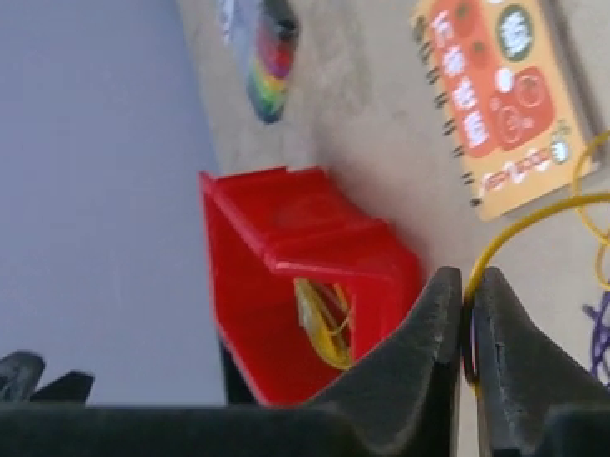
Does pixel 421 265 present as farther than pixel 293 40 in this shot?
No

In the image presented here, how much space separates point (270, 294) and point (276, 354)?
0.189 ft

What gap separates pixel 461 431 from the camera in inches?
3.82

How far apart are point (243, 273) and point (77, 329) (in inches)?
11.69

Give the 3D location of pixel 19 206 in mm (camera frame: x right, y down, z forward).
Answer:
(-267, -22, 775)

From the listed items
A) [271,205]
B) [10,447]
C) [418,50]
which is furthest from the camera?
[271,205]

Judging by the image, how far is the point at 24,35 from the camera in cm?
80.6

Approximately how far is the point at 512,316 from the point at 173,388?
2.320 feet

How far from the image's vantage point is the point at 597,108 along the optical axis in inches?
9.63

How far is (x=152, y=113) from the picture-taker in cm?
82.6

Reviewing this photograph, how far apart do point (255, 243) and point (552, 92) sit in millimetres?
206

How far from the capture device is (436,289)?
0.127 m

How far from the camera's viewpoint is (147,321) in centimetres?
78.7

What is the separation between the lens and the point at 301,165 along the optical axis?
55.1cm

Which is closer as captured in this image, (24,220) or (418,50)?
(418,50)

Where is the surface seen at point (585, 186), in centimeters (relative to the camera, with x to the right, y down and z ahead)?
(10.5, -1.6, 25.9)

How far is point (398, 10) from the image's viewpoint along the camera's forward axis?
0.364 meters

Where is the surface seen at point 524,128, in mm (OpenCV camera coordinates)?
(85, -39, 272)

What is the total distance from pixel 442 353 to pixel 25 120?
76.1 centimetres

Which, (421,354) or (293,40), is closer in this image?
(421,354)

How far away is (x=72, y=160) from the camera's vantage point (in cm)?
79.6

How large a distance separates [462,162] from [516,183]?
0.037 m

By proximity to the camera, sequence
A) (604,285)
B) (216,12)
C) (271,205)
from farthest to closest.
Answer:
(216,12), (271,205), (604,285)
